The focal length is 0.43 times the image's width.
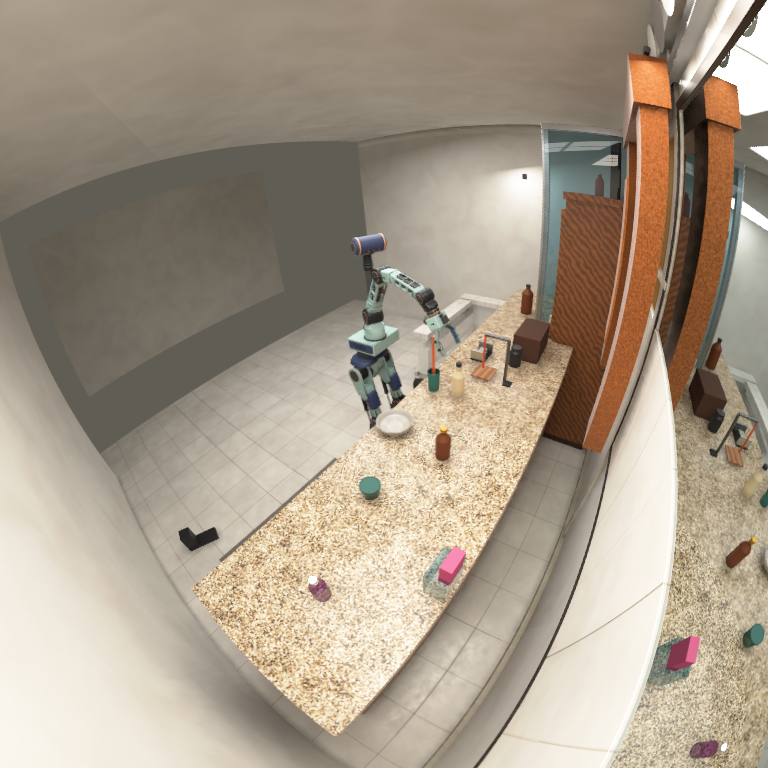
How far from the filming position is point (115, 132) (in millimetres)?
1009

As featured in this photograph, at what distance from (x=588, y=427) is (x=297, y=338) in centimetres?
418.1

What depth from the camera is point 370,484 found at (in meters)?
1.254

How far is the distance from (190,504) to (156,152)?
293.9 centimetres

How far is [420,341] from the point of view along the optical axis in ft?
13.991

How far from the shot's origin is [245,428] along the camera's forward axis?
309.5 cm

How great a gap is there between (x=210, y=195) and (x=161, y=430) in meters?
4.308

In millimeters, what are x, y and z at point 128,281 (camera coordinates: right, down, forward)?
(-4195, -1683, 4109)

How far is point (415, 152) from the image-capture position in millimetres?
3435

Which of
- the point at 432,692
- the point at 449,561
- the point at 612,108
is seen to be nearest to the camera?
the point at 449,561

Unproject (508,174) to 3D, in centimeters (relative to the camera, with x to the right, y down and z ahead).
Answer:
(137.7, -231.7, 296.7)

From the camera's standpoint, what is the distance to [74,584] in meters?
0.559

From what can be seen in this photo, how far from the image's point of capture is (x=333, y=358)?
13.438ft

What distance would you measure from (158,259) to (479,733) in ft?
21.478

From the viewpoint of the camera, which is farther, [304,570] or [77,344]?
[77,344]

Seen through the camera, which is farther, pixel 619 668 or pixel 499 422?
pixel 499 422

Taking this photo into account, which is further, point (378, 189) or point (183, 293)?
point (183, 293)

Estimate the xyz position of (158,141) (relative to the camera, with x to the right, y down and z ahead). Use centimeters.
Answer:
(-160.9, -173.1, 151.1)

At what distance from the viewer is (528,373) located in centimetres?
188.1

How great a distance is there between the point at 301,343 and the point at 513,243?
3093 millimetres

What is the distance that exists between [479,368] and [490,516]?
1.011m

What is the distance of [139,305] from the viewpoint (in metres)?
4.403

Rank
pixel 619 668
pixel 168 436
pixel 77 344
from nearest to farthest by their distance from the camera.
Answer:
pixel 619 668
pixel 168 436
pixel 77 344
